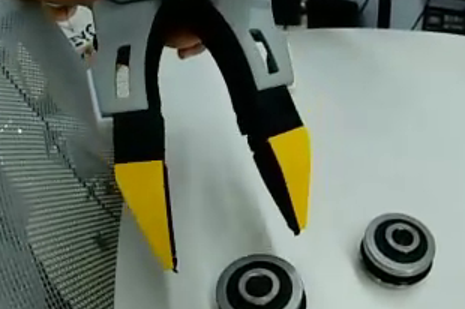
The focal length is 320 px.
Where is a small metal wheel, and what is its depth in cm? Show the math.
Location: (260, 294)
Opposite edges: (216, 298), (305, 298)
Apparent size = 305 - 216 = 89 px
True size: about 4.2 cm
Depth = focal length * true size / apparent size = 320 * 4.2 / 89 = 15.1 cm
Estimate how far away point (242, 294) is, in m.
0.140
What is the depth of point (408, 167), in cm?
24.0
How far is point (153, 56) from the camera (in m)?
0.140
